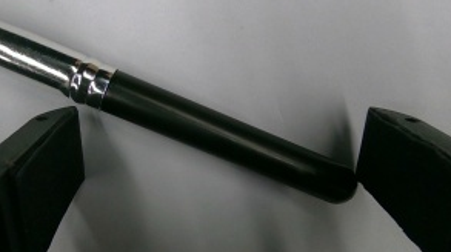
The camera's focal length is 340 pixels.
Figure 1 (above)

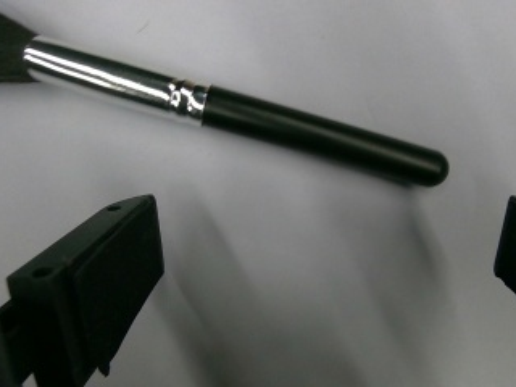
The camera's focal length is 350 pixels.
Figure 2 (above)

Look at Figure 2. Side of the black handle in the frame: right.
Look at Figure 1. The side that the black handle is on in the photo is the left.
